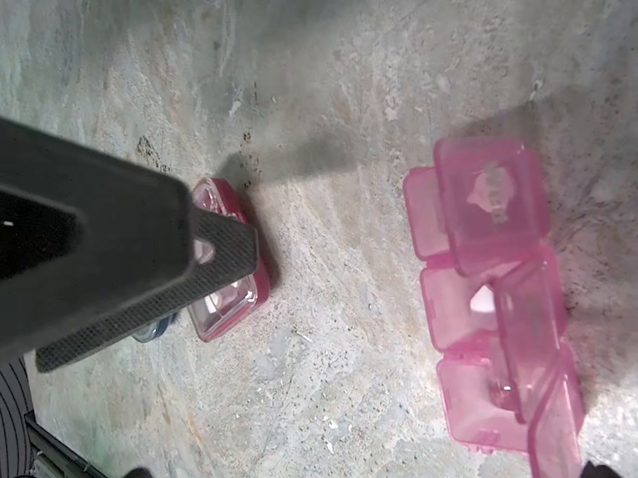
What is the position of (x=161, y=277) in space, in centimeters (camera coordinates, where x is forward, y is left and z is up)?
(7.2, 2.5, -0.6)

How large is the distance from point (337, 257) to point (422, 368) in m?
0.058

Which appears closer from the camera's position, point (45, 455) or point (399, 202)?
point (399, 202)

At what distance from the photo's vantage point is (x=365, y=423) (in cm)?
19.4

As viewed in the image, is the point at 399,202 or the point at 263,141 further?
the point at 263,141

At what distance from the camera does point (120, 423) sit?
41.2cm

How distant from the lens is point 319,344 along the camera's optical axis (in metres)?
0.209

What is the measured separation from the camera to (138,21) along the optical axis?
0.288m

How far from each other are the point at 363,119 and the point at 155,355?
0.820ft

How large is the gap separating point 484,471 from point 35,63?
1.576 ft

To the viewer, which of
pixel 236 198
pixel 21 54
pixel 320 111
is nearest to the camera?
pixel 320 111

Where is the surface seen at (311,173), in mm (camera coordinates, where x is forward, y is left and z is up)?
(198, 2, 27)

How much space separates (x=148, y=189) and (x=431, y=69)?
11.4 centimetres

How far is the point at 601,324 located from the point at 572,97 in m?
0.063

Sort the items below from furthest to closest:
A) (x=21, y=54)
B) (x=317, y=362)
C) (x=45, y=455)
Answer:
(x=45, y=455), (x=21, y=54), (x=317, y=362)

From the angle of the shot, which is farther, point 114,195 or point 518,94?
point 518,94

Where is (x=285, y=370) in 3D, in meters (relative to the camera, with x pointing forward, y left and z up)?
(0.231, 0.016, -0.065)

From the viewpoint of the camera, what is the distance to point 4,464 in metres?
0.658

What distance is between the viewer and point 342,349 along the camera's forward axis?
0.199 meters

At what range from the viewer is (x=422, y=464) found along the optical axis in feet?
0.575

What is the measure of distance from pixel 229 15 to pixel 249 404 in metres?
0.199

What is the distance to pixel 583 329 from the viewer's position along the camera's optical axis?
0.127 metres

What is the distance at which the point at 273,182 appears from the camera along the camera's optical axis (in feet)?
0.712
